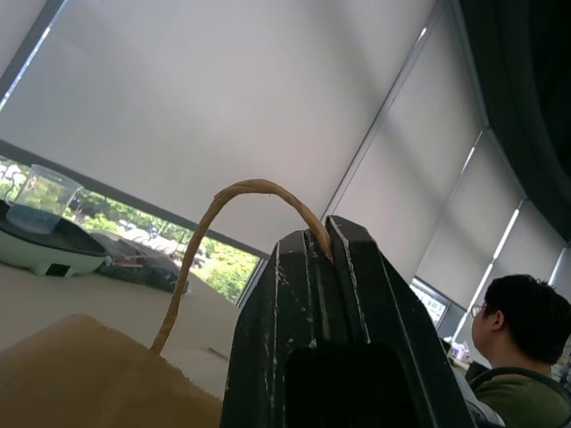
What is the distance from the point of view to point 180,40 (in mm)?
918

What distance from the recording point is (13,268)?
1.544 ft

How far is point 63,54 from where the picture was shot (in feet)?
2.456

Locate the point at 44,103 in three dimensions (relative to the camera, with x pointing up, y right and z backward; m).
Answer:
(0.237, -0.523, -0.753)

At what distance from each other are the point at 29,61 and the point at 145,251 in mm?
459

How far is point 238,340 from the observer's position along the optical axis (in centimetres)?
6.4

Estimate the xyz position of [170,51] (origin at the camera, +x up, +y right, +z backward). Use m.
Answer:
(0.421, -0.300, -0.910)

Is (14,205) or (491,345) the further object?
(491,345)

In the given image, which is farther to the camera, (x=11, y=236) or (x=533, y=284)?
(x=533, y=284)

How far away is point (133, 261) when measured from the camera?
636mm

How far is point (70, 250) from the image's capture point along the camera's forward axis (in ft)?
1.671

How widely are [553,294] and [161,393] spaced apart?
1.095 m

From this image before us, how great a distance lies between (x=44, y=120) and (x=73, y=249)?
0.415 m

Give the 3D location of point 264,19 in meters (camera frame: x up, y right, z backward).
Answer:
(0.590, -0.066, -1.065)

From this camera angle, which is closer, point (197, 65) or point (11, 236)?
point (11, 236)

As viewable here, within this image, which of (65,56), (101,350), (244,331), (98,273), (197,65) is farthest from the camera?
(197,65)

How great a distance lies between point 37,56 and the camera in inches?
28.31

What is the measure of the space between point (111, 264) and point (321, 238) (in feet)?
1.989

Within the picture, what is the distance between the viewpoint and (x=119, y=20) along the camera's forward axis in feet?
2.634

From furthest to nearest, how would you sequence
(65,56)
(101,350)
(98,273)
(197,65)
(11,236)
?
(197,65) → (65,56) → (98,273) → (11,236) → (101,350)

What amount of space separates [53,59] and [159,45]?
24.6 cm

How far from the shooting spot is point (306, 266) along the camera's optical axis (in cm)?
7.2

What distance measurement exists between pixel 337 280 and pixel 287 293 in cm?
1.1
